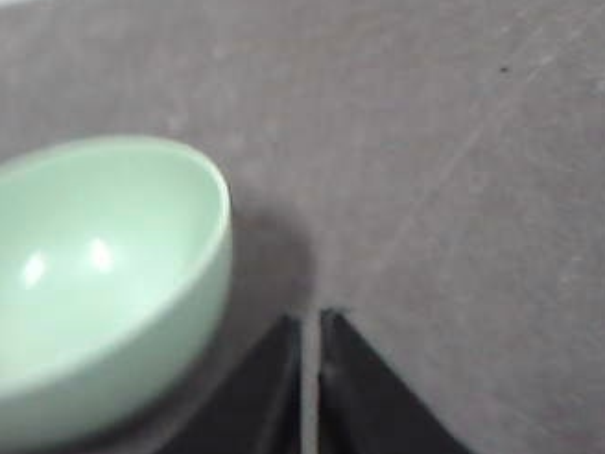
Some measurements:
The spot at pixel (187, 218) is 30 millimetres above the tabletop.
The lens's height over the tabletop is 219 millimetres.
